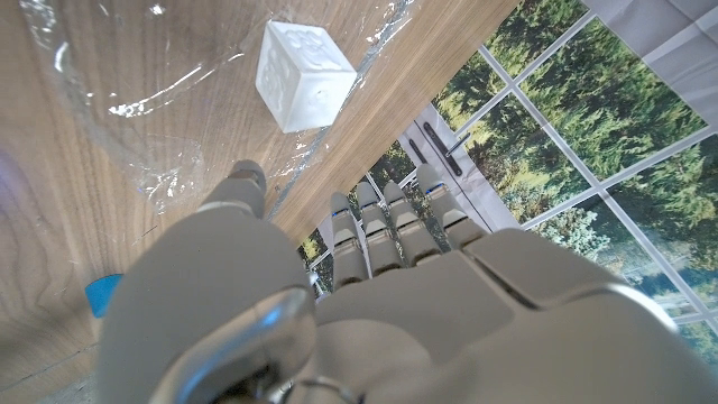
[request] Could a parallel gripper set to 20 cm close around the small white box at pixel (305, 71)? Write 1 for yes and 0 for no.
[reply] 1
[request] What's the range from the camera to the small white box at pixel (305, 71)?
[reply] Roughly 17.5 cm.
